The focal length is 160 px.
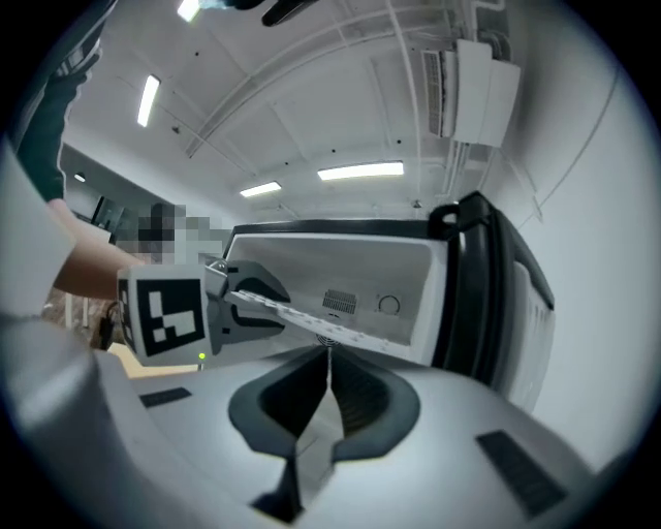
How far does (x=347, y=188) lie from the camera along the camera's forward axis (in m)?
3.01

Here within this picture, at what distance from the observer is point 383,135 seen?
1.86 meters

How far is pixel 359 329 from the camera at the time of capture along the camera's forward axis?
0.34 meters

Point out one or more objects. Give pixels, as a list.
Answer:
- shelf (331, 322)

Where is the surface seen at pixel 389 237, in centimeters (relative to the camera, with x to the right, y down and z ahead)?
(6.2, -2.7, 15.9)

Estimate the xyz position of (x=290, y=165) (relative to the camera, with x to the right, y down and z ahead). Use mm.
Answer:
(-863, -2041, 2929)

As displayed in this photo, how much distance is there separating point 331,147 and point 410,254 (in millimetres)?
2886

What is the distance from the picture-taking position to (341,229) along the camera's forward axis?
187 mm

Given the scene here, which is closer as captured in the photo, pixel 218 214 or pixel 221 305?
pixel 221 305

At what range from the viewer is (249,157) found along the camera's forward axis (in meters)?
2.80

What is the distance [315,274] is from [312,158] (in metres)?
2.98

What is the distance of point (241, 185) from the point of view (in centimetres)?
375.8

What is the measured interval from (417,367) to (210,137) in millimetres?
4273

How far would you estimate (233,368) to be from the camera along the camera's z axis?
0.205 feet

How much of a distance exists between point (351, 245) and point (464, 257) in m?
0.12

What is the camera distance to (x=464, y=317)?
82mm

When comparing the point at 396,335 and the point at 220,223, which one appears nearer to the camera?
the point at 396,335

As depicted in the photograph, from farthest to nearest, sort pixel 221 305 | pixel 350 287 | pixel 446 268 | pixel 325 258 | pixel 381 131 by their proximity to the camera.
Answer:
1. pixel 381 131
2. pixel 350 287
3. pixel 325 258
4. pixel 221 305
5. pixel 446 268
